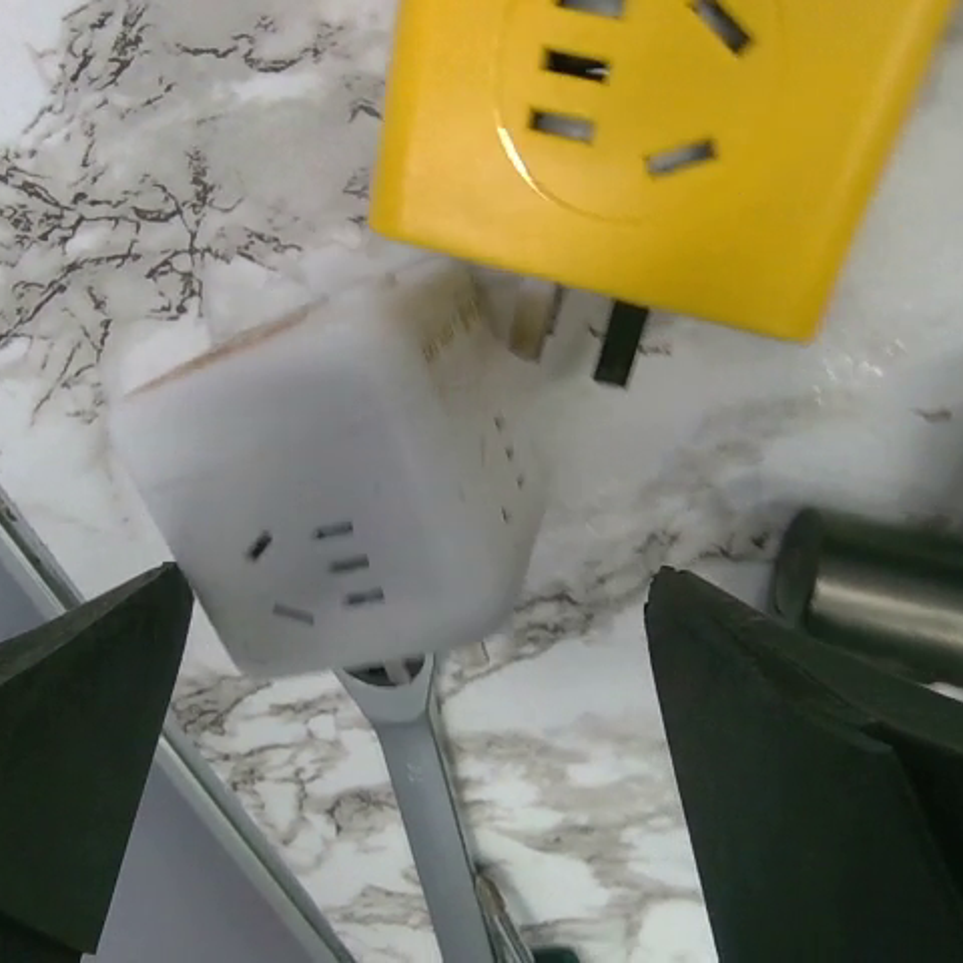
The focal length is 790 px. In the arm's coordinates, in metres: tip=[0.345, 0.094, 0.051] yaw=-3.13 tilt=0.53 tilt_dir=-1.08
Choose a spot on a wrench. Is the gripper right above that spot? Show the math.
Wrench: pixel (430, 843)
Where the gripper would land: (421, 590)
Error right in the image ≈ -0.011 m
Error up in the image ≈ -0.107 m
Image right, in the arm's axes = (cos(yaw), sin(yaw)) = (cos(-3.13), sin(-3.13)) = (-1.000, -0.012)
Image up, in the arm's axes = (-sin(yaw), cos(yaw)) = (0.012, -1.000)
Move = error right × image right + error up × image up = -0.011 × (-1.000, -0.012) + (-0.107) × (0.012, -1.000) = (0.010, 0.107) m
Target = tip + move = (0.345, 0.094) + (0.010, 0.107) = (0.355, 0.201) m
Length of the move = √(0.010² + 0.107²) = 0.107 m
Lined up (within 0.02 m)? 0.107 ≥ 0.02, so no
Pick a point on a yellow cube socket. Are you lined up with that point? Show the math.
Yellow cube socket: pixel (651, 141)
Where the gripper would land: (421, 590)
Error right in the image ≈ 0.037 m
Error up in the image ≈ 0.078 m
Image right, in the arm's axes = (cos(yaw), sin(yaw)) = (cos(-3.13), sin(-3.13)) = (-1.000, -0.012)
Image up, in the arm's axes = (-sin(yaw), cos(yaw)) = (0.012, -1.000)
Move = error right × image right + error up × image up = 0.037 × (-1.000, -0.012) + 0.078 × (0.012, -1.000) = (-0.036, -0.078) m
Target = tip + move = (0.345, 0.094) + (-0.036, -0.078) = (0.309, 0.016) m
Length of the move = √((-0.036)² + (-0.078)²) = 0.086 m
Lined up (within 0.02 m)? 0.086 ≥ 0.02, so no
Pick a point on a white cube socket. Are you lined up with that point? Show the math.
White cube socket: pixel (330, 492)
Where the gripper would land: (421, 590)
Error right in the image ≈ -0.008 m
Error up in the image ≈ 0.028 m
Image right, in the arm's axes = (cos(yaw), sin(yaw)) = (cos(-3.13), sin(-3.13)) = (-1.000, -0.012)
Image up, in the arm's axes = (-sin(yaw), cos(yaw)) = (0.012, -1.000)
Move = error right × image right + error up × image up = -0.008 × (-1.000, -0.012) + 0.028 × (0.012, -1.000) = (0.008, -0.028) m
Target = tip + move = (0.345, 0.094) + (0.008, -0.028) = (0.353, 0.066) m
Length of the move = √(0.008² + (-0.028)²) = 0.029 m
Lined up (within 0.02 m)? 0.029 ≥ 0.02, so no
